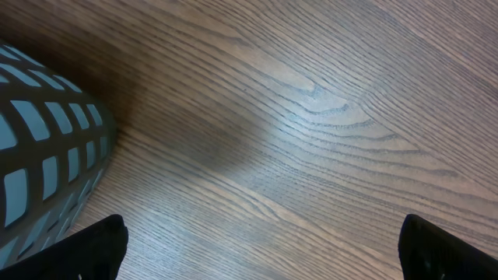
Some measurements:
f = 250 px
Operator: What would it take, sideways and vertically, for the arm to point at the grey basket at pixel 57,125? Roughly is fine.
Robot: 10 cm to the left and 2 cm up
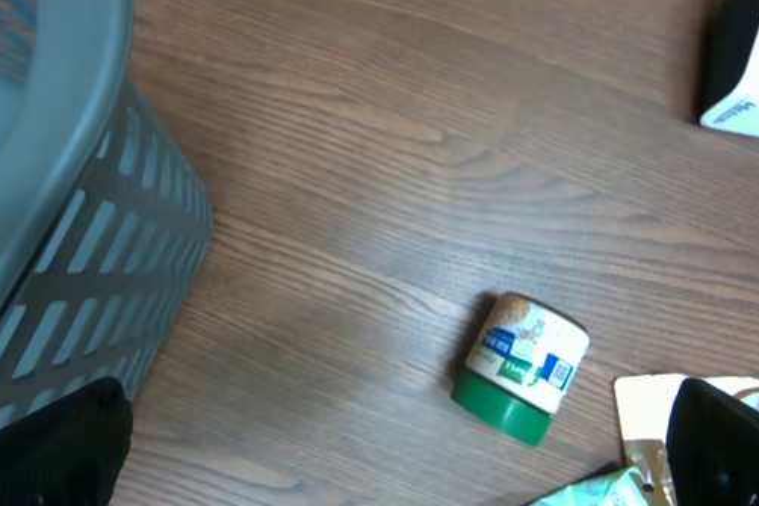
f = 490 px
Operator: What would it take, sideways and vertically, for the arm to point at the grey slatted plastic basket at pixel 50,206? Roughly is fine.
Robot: 7 cm to the left and 3 cm up
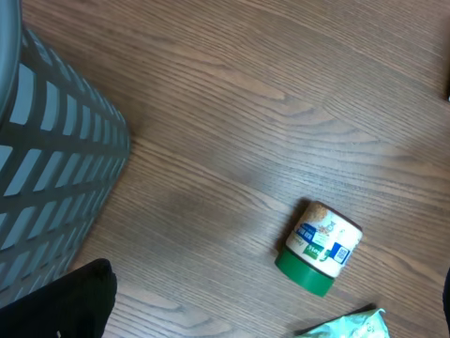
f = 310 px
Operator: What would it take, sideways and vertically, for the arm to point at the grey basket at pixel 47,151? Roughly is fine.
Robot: 11 cm to the left and 1 cm up
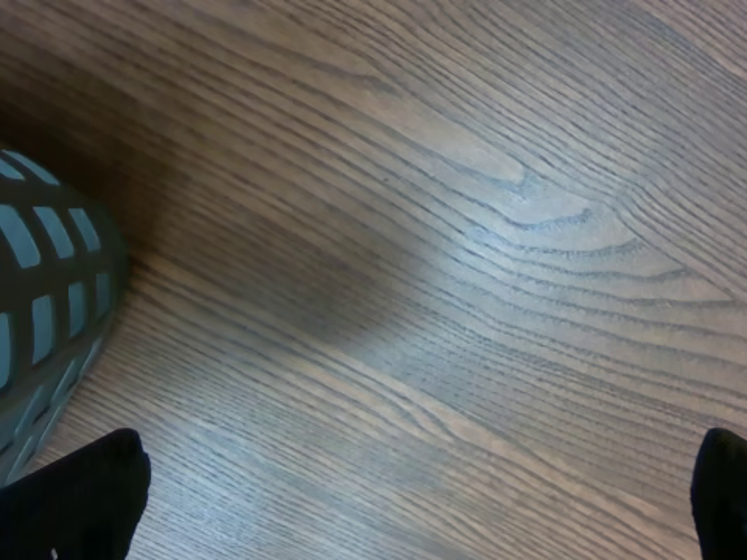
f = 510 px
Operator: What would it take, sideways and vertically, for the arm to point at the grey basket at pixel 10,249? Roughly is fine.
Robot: 10 cm to the left and 2 cm up
